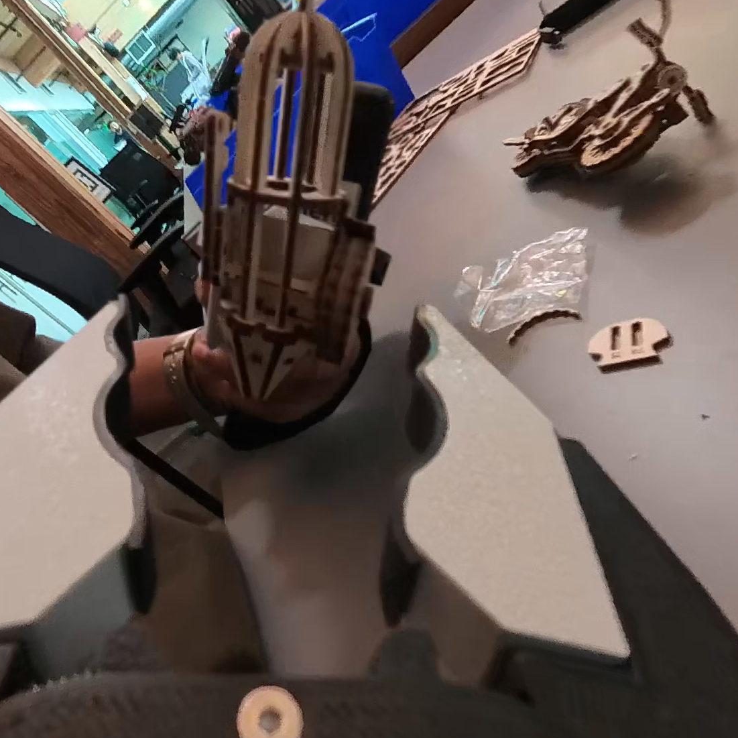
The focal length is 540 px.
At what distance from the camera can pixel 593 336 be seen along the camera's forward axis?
252 millimetres

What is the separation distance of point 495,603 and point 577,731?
0.01m

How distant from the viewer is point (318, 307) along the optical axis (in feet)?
0.50

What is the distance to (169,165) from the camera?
460.2cm

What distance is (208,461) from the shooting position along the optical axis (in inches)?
20.15

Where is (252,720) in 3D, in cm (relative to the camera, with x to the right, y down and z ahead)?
(-1.2, 3.3, 5.1)

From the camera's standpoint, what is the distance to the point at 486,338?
29.0 cm

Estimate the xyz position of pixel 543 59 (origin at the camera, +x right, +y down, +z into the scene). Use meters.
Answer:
(0.142, -0.268, 0.489)

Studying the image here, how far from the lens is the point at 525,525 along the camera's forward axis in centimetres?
7.9

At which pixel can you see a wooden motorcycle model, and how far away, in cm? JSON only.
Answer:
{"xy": [606, 131], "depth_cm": 27.7}

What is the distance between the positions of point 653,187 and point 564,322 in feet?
0.29

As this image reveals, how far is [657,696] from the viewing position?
6.3 cm

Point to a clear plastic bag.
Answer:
[529, 277]

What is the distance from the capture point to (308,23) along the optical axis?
0.406 feet
